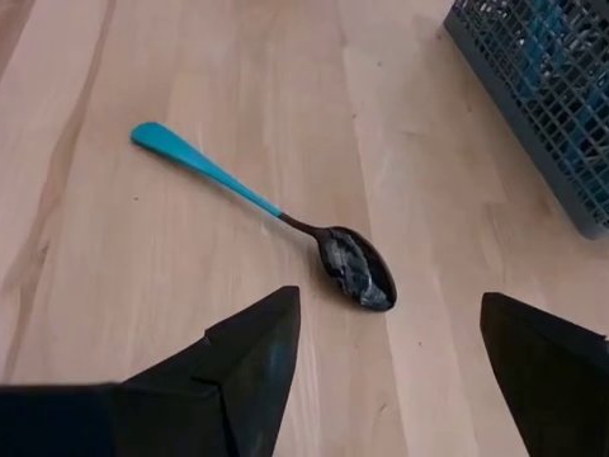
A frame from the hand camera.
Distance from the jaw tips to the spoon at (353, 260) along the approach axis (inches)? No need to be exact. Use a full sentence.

The spoon at (353, 260) lies ahead of the gripper tips, along the gripper axis, by 5 in.

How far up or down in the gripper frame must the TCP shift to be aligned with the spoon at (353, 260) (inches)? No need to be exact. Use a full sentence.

The TCP, moving up or down in the gripper's own frame to center on the spoon at (353, 260), needs to go 2 in down.

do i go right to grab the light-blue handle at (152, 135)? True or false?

False

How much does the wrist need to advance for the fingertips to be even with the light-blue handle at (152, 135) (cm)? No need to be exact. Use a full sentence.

Moving straight along its axis, the tool tip reaches the level of the light-blue handle at (152, 135) after 17 cm.

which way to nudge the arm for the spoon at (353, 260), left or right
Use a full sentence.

To reach the spoon at (353, 260), the hand has to go left.

